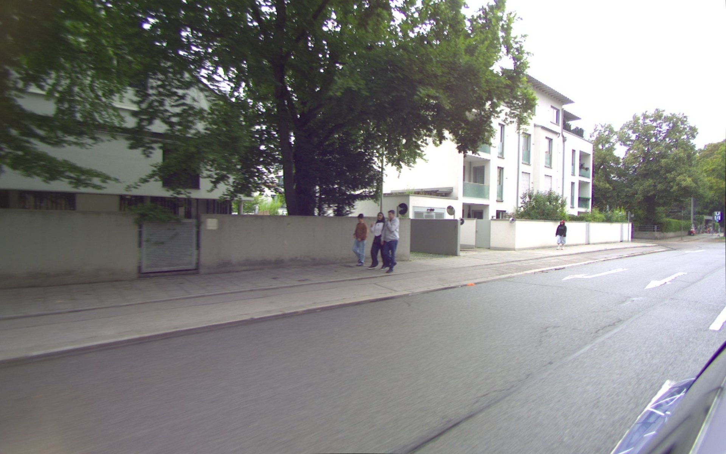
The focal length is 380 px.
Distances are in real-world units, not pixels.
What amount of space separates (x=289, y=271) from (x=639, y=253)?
21.0m

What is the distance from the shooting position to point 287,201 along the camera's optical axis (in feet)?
41.4

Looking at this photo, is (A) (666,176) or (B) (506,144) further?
(A) (666,176)

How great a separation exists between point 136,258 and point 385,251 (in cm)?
629

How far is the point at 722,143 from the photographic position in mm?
51359

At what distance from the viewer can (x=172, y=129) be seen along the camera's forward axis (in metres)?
6.73

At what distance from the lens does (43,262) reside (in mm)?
7374

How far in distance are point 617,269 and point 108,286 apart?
15.0m

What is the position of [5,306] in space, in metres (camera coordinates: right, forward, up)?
(-5.47, 5.82, -1.25)

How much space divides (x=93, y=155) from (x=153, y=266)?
1132cm

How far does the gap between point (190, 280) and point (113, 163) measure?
39.6 ft

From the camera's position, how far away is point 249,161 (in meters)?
11.2

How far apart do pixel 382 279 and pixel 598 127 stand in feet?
154

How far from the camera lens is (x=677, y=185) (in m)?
38.8

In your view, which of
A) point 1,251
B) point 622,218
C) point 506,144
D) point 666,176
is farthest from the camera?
point 666,176

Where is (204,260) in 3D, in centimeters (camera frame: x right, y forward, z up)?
(-384, 939, -90)

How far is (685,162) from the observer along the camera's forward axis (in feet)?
124

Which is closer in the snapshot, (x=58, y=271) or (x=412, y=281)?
(x=58, y=271)

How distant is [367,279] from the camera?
965 centimetres

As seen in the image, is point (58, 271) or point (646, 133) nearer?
point (58, 271)

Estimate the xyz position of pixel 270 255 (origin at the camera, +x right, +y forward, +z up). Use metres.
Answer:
(-2.46, 10.56, -0.88)

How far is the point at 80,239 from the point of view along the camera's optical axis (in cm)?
776

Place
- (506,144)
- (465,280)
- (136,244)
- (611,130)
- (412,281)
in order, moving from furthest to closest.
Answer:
(611,130) > (506,144) > (465,280) > (412,281) > (136,244)
